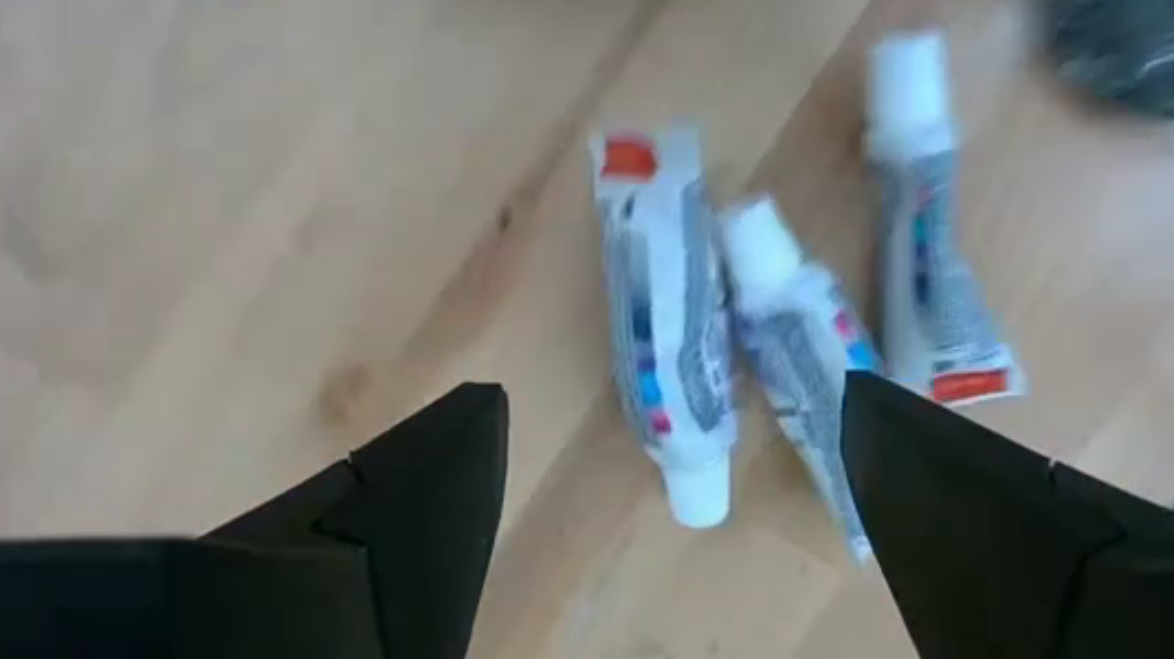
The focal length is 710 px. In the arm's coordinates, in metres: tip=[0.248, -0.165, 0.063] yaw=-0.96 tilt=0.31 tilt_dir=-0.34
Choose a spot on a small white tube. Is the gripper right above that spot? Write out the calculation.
Small white tube: at (803, 332)
Going straight down, the gripper lands at: (568, 295)
Offset right in the image: about 0.055 m
Offset up in the image: about -0.008 m
Image right, in the arm's axes = (cos(yaw), sin(yaw)) = (cos(-0.96), sin(-0.96)) = (0.574, -0.819)
Image up, in the arm's axes = (-sin(yaw), cos(yaw)) = (0.819, 0.574)
Move = offset right * image right + offset up * image up = 0.055 * (0.574, -0.819) + (-0.008) * (0.819, 0.574) = (0.025, -0.050) m
Goal = tip + move = (0.248, -0.165) + (0.025, -0.050) = (0.273, -0.215) m
Length of the move = sqrt(0.025^2 + (-0.050)^2) = 0.056 m
Lined up (within 0.02 m)? 0.056 >= 0.02, so no
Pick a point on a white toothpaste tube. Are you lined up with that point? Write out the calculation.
White toothpaste tube: at (671, 337)
Going straight down, the gripper lands at: (568, 295)
Offset right in the image: about 0.020 m
Offset up in the image: about -0.007 m
Image right, in the arm's axes = (cos(yaw), sin(yaw)) = (cos(-0.96), sin(-0.96)) = (0.574, -0.819)
Image up, in the arm's axes = (-sin(yaw), cos(yaw)) = (0.819, 0.574)
Move = offset right * image right + offset up * image up = 0.020 * (0.574, -0.819) + (-0.007) * (0.819, 0.574) = (0.006, -0.020) m
Goal = tip + move = (0.248, -0.165) + (0.006, -0.020) = (0.254, -0.185) m
Length of the move = sqrt(0.006^2 + (-0.020)^2) = 0.021 m
Lined up (within 0.02 m)? 0.021 >= 0.02, so no
